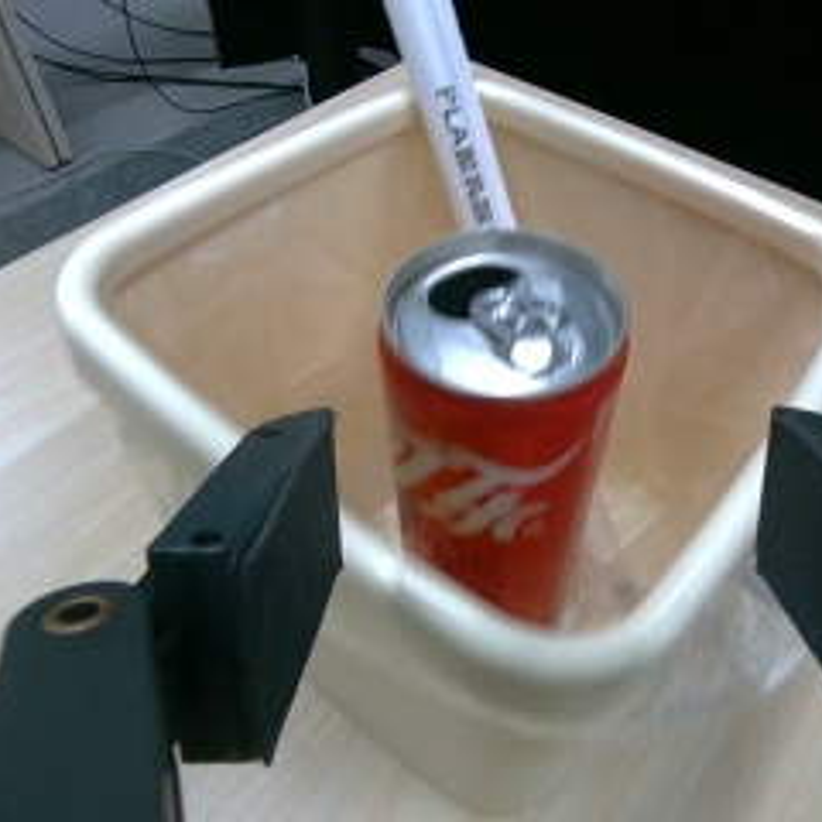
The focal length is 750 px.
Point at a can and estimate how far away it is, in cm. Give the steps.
Pixel: (505, 316)
Edges: (383, 389), (603, 444)
Apparent size = sqrt((603 - 383)**2 + (444 - 389)**2) = 227 px
Actual size ~ 5.1 cm
Distance = focal length * actual size / apparent size = 750 * 5.1 / 227 = 16.9 cm
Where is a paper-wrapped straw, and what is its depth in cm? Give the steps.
Pixel: (429, 46)
Edges: (426, 121), (479, 105)
Apparent size = sqrt((479 - 426)**2 + (121 - 105)**2) = 55 px
Actual size ~ 1.7 cm
Distance = focal length * actual size / apparent size = 750 * 1.7 / 55 = 23.2 cm
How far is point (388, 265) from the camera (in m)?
0.27
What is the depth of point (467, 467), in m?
0.16
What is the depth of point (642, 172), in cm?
22.3
